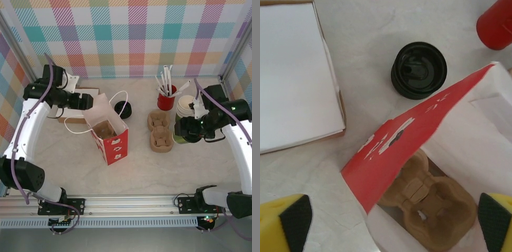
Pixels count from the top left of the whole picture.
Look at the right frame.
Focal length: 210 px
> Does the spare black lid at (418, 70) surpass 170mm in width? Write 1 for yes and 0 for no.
0
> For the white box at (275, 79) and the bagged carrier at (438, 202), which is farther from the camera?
The bagged carrier is further away.
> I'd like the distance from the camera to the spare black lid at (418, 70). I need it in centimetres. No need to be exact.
Estimated at 36cm.
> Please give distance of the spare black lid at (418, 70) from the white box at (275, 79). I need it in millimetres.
About 221mm.
